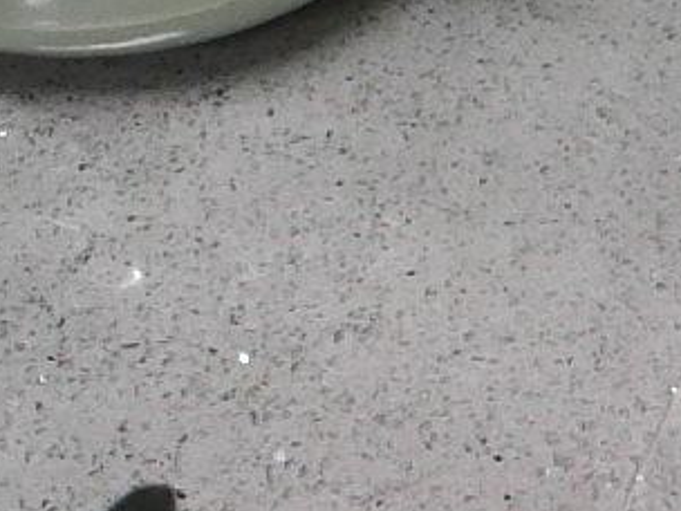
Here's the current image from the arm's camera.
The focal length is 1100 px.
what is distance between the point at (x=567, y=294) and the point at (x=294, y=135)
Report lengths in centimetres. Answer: 9.8 centimetres
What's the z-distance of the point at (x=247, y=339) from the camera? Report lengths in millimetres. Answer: 308 millimetres
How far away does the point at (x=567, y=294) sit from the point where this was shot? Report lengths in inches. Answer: 12.1 inches
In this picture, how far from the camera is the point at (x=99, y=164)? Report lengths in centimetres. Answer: 34.2 centimetres
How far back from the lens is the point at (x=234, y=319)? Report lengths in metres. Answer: 0.312 metres
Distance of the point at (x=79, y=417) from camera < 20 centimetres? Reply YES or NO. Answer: NO
